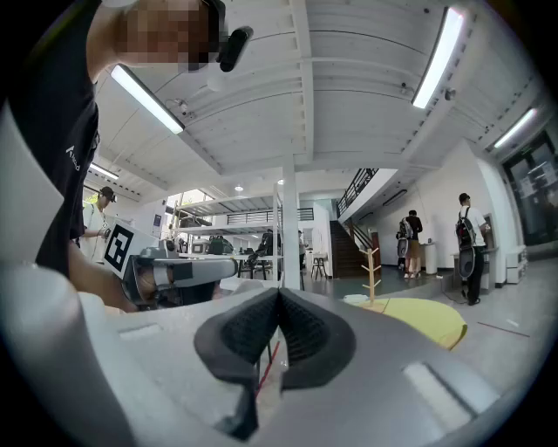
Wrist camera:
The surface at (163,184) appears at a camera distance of 3.1 m.
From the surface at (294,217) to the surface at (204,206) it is 1.6 m.
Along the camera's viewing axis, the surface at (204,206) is 2.2 m out.
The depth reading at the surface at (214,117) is 1.6 m.
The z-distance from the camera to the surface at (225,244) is 2.0 m.
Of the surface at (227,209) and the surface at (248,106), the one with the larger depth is the surface at (227,209).
